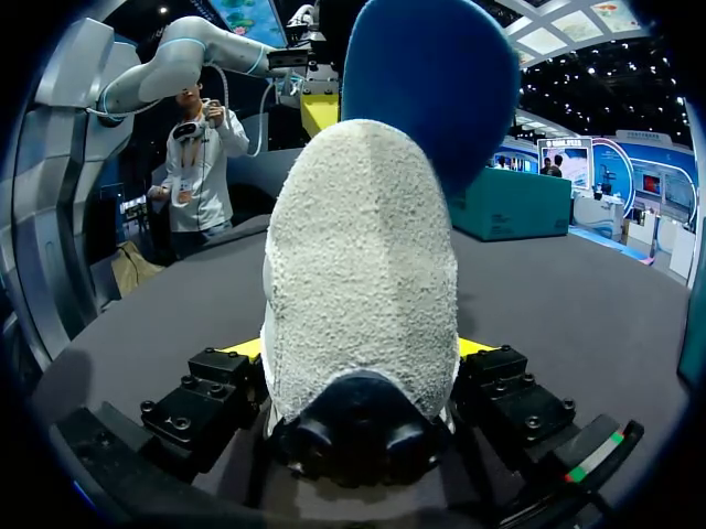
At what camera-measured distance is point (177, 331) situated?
0.17 meters

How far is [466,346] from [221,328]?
196 millimetres

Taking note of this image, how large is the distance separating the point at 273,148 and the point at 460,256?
8.568ft

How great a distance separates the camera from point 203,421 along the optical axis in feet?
0.13

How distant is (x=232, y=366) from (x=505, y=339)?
18.0 centimetres

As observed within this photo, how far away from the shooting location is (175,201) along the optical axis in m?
0.88

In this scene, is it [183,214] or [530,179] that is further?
[183,214]

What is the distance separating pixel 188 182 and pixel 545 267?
4.362ft

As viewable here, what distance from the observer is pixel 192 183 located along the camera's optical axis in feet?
2.96

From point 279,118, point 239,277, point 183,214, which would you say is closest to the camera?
point 239,277

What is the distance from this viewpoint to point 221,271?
1.039 feet

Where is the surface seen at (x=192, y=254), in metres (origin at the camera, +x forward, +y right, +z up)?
(0.417, -0.359, 0.000)

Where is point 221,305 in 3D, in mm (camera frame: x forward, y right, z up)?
(219, -148, -56)

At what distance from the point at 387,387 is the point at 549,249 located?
457 mm

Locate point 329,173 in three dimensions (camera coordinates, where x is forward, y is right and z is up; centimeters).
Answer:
(4.7, -0.6, 1.7)

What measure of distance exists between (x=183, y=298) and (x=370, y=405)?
0.29m

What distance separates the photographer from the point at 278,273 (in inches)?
2.01

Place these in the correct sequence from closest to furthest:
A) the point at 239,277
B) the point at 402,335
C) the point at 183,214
the point at 402,335
the point at 239,277
the point at 183,214

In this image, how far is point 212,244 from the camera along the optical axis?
493 mm

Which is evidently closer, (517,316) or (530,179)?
(517,316)

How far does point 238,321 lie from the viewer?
193 mm

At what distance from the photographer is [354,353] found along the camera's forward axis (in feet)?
0.15

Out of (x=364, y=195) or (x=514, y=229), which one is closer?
(x=364, y=195)
